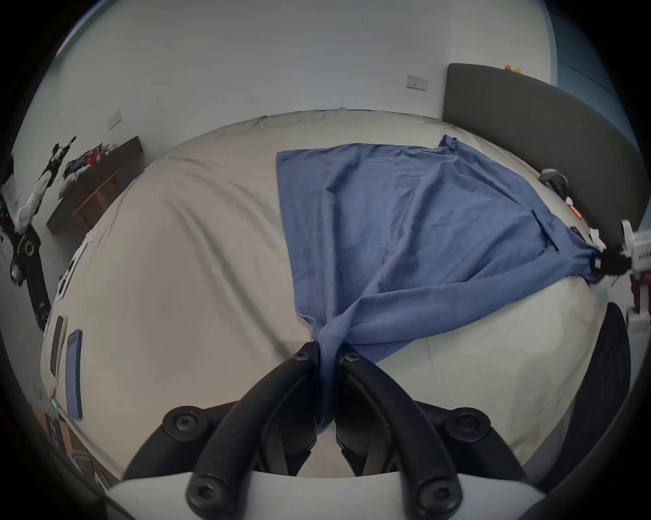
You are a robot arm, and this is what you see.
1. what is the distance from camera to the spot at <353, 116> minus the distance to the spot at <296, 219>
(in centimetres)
53.7 centimeters.
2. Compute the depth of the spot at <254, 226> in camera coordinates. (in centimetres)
23.4 centimeters.
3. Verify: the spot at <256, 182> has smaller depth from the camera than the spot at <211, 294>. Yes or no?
No.
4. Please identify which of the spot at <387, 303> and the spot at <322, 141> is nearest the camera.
The spot at <387, 303>.
